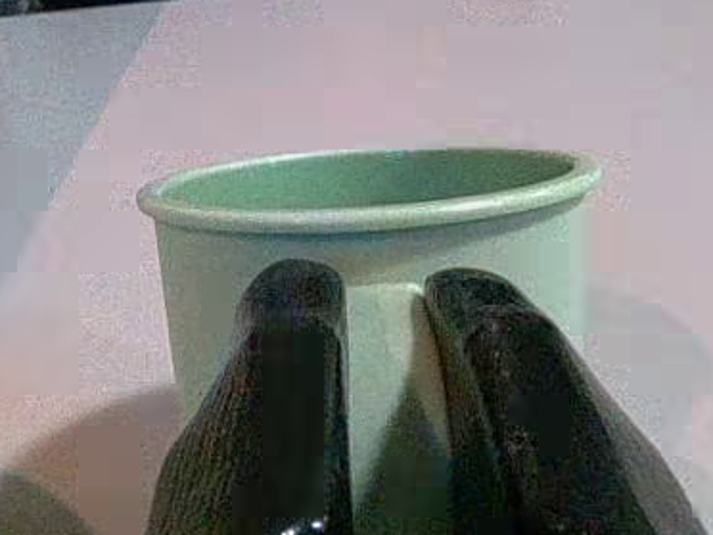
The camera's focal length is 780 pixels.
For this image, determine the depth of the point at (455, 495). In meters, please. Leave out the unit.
0.082

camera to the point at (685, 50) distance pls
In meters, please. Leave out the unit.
0.392

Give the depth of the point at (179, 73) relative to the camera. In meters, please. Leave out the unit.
0.434

